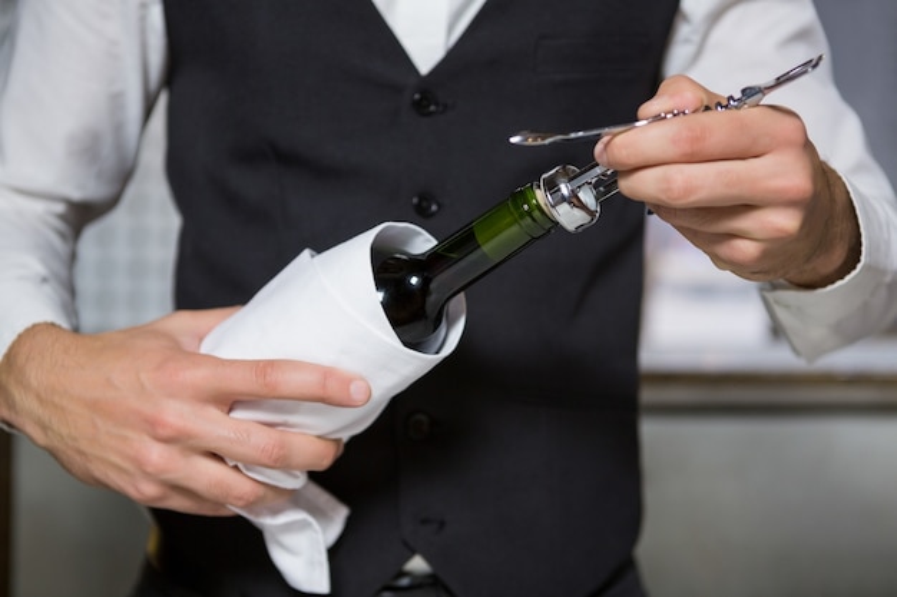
At its longest, the bottle neck measures roughly 10.0 centimetres.
Measured from the camera, the bottle neck is 114.6 centimetres away.
In reality, the bottle neck is 3.4 centimetres wide.
